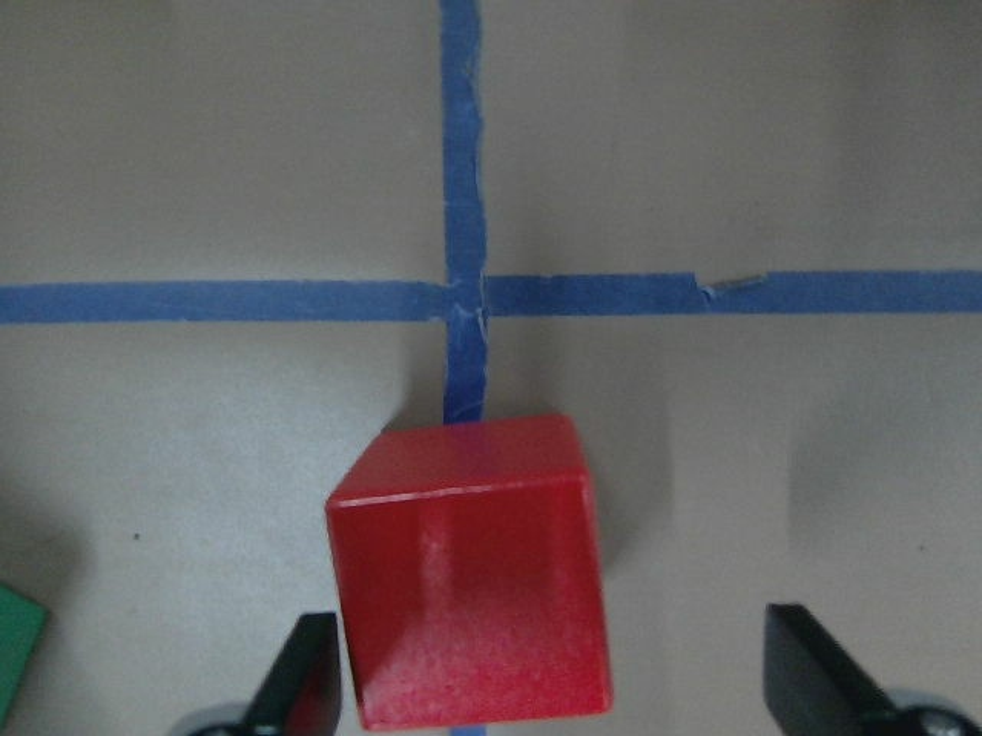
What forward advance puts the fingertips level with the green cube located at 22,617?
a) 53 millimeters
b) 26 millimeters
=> b
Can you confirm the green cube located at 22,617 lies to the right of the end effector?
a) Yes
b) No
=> b
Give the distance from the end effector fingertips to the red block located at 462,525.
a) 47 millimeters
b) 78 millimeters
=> a
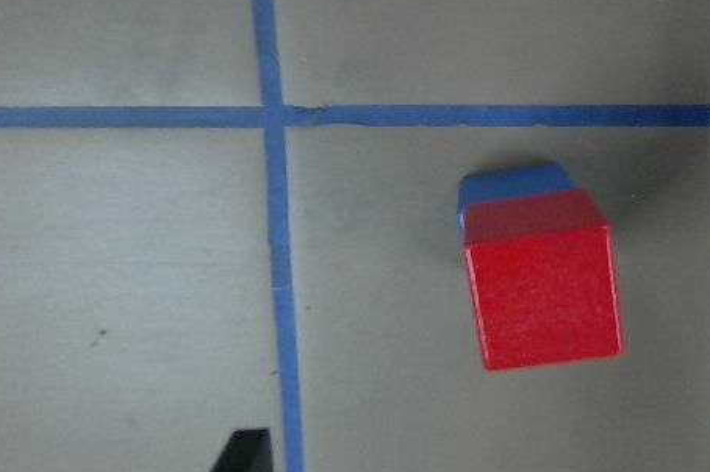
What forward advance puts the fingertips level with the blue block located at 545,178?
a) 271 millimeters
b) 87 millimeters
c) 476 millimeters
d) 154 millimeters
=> d
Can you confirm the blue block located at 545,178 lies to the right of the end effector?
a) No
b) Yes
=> b
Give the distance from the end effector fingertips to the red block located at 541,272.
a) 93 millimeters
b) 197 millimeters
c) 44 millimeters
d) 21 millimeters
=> a
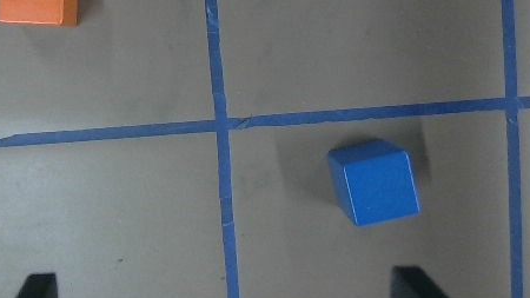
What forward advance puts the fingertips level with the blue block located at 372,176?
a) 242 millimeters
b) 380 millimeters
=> a
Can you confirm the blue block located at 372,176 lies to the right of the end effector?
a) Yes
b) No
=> a
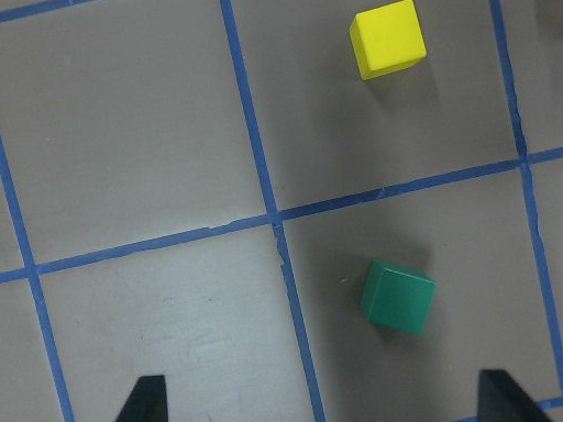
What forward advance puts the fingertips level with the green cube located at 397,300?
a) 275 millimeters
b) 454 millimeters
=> a
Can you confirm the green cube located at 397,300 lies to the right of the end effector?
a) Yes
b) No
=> a
